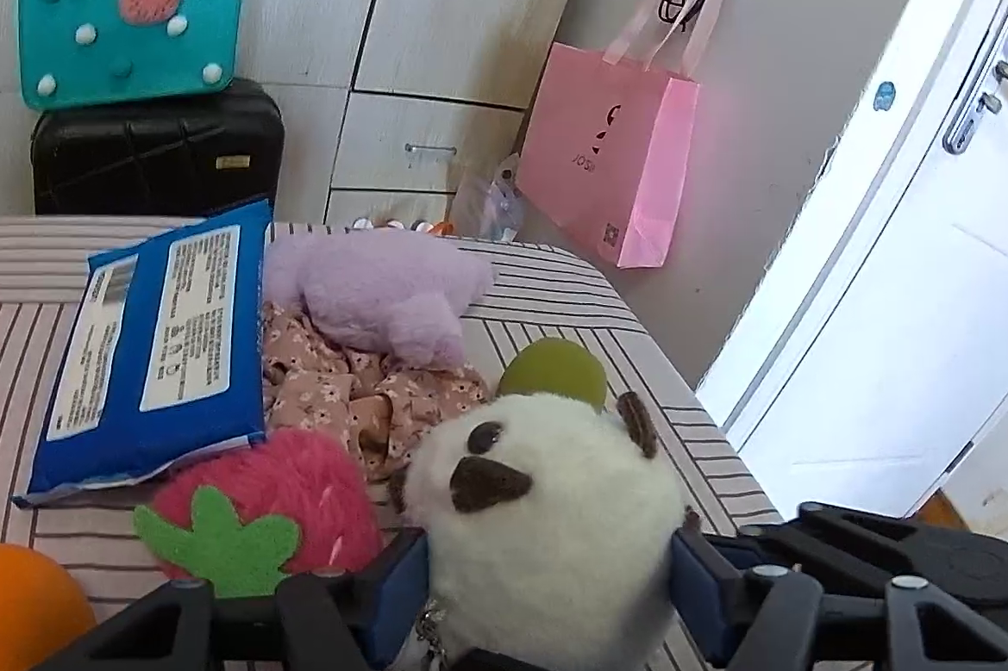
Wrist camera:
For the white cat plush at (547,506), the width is 0.053 metres.
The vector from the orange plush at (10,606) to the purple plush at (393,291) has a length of 0.151 metres.
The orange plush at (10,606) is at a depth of 0.097 metres.
